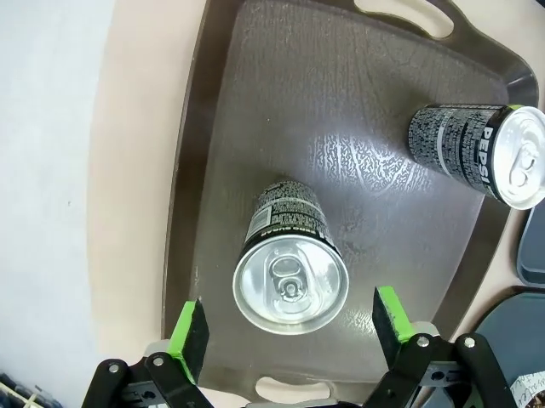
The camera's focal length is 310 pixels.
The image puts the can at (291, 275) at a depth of 13.1 cm.
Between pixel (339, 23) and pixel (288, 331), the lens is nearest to pixel (288, 331).
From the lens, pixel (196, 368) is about 10.7 cm away.
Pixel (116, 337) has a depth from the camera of 29.8 cm.
